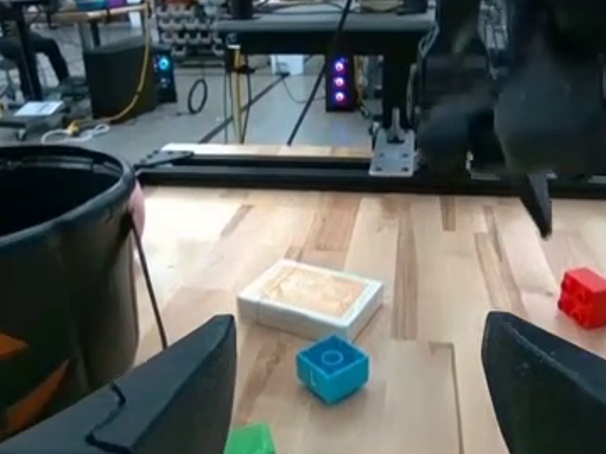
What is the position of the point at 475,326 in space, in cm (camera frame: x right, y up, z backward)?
(12.5, -7.2, -39.2)

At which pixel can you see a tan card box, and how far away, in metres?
[309,296], 0.404 metres

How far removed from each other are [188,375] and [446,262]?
0.43 meters

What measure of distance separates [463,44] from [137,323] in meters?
0.40

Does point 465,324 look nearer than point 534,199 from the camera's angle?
No

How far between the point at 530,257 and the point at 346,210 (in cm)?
19.8

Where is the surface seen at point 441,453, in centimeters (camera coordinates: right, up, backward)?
(7.5, -12.3, -29.1)

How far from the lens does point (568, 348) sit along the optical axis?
0.282 feet

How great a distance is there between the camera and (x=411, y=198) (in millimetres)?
621

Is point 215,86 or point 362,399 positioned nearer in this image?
point 362,399

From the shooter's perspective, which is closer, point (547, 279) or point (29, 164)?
point (29, 164)

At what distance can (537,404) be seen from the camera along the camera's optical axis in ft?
0.27

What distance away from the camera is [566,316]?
398 mm

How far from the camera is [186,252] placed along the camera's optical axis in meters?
0.52

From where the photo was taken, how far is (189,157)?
29.12 inches

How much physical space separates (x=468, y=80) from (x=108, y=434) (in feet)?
1.74

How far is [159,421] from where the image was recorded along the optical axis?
66mm

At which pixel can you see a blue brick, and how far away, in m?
(331, 365), 0.328 m

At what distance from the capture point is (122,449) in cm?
5.8
